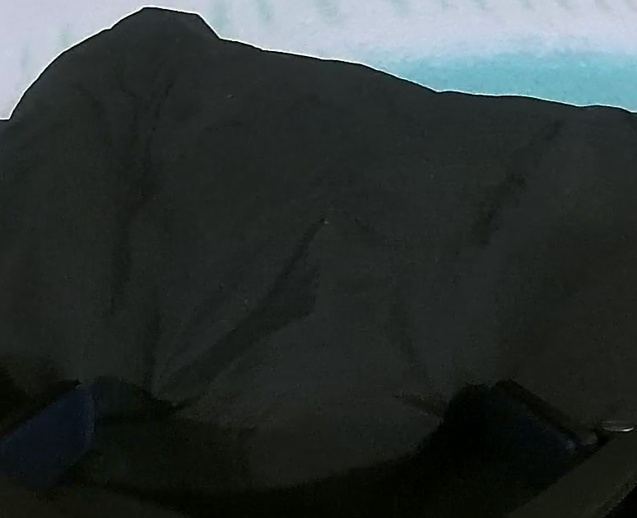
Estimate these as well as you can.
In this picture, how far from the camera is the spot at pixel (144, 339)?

approximately 14.3 cm

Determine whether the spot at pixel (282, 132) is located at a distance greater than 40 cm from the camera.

no

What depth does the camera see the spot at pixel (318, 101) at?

approximately 16.8 cm

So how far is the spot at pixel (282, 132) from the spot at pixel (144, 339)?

approximately 6.6 cm

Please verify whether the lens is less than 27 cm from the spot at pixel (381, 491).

yes

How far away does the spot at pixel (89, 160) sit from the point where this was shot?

approximately 15.7 cm

